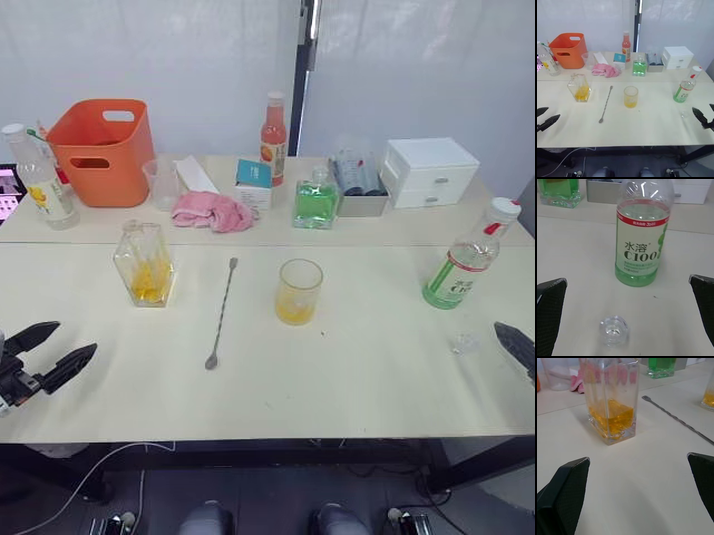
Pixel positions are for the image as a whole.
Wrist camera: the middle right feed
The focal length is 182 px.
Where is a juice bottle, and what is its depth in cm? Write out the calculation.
Position in the image: (641, 239)
Edge pixels: (616, 215), (666, 226)
Size in the image = sqrt((666 - 616)^2 + (226 - 215)^2) = 51 px
Physical size ≈ 5.9 cm
Depth = focal length * physical size / size in the image = 182 * 5.9 / 51 = 21.1 cm
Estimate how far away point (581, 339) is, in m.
0.188
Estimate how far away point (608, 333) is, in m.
0.193
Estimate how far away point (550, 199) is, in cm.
44.2
